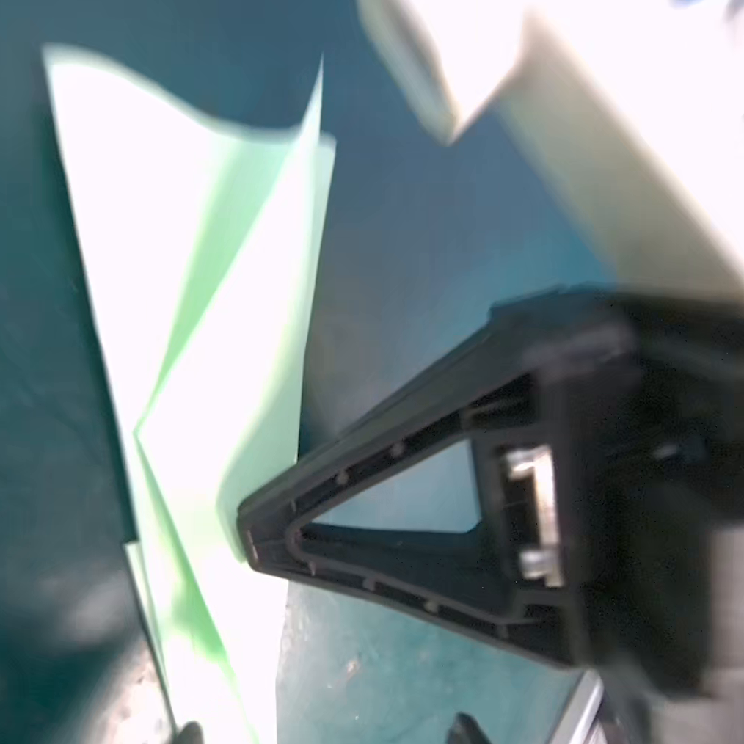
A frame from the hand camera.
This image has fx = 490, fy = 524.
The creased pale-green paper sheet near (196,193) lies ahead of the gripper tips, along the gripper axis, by 8.6 cm.
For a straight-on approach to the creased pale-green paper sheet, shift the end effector 3.4 cm to the left and 8.2 cm up.
